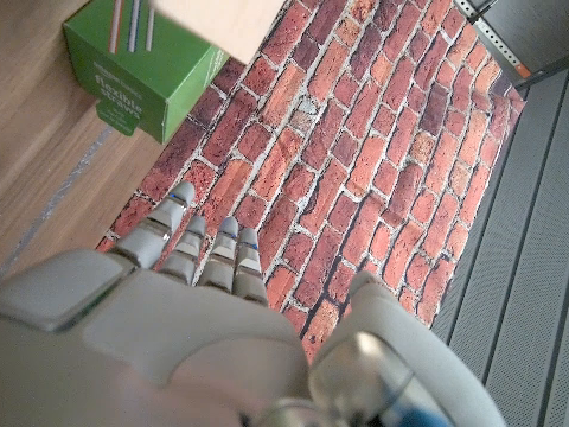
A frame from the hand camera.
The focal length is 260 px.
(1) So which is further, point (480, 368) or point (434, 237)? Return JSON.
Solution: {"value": "point (480, 368)"}
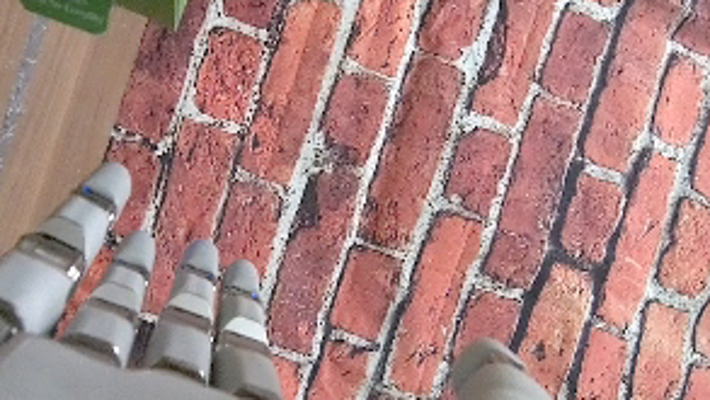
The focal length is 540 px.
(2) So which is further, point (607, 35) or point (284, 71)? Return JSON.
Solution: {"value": "point (607, 35)"}
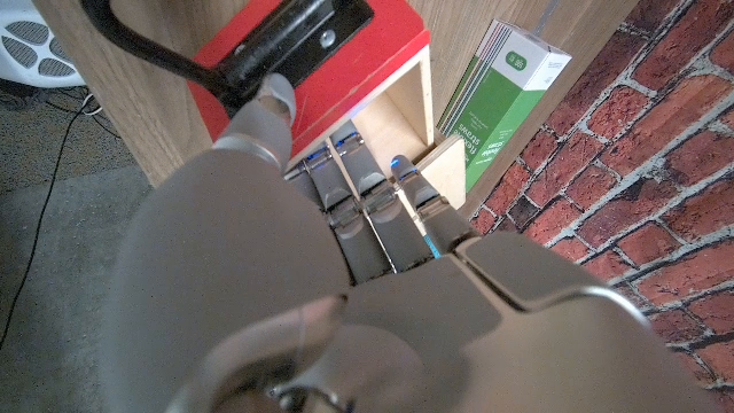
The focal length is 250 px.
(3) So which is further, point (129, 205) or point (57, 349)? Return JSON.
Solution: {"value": "point (129, 205)"}
